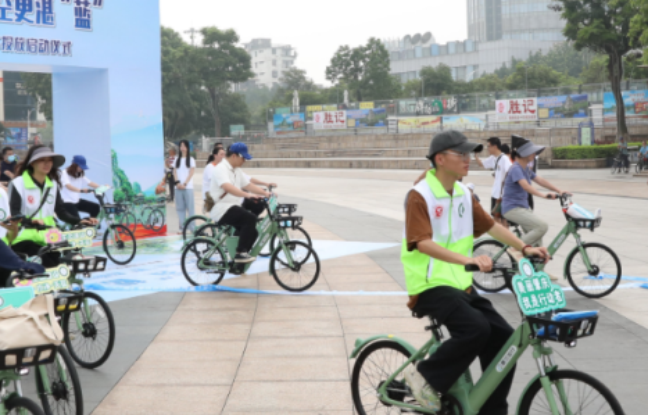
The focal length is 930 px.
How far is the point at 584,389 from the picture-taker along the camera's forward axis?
428 cm

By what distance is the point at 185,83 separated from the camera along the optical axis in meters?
54.7

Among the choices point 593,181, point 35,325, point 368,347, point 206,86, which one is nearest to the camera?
point 35,325

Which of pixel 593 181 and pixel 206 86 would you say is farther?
pixel 206 86

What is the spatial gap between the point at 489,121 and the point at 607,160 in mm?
7279

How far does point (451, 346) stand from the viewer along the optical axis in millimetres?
4497

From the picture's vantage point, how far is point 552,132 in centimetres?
3923

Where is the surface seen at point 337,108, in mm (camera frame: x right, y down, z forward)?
(729, -5330, 49757)

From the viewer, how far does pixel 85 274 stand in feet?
21.7

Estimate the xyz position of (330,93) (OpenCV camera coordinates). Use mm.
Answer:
(524, -9052, 73145)

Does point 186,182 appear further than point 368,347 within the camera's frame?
Yes

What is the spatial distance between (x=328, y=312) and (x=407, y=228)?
4487 millimetres

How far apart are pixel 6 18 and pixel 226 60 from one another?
1616 inches

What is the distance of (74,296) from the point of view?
6.51 metres

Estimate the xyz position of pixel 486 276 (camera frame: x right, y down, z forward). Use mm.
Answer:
(1740, 739, 10054)

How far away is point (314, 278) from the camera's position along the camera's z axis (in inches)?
404

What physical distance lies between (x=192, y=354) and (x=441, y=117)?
37.9 meters

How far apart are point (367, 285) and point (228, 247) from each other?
1.63 metres

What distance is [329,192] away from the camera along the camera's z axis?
88.8 ft

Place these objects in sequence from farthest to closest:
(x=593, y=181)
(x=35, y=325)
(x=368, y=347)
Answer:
(x=593, y=181)
(x=368, y=347)
(x=35, y=325)

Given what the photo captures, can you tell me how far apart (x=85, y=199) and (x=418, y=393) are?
8.42 meters

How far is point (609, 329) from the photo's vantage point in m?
7.99

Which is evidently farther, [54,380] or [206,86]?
[206,86]
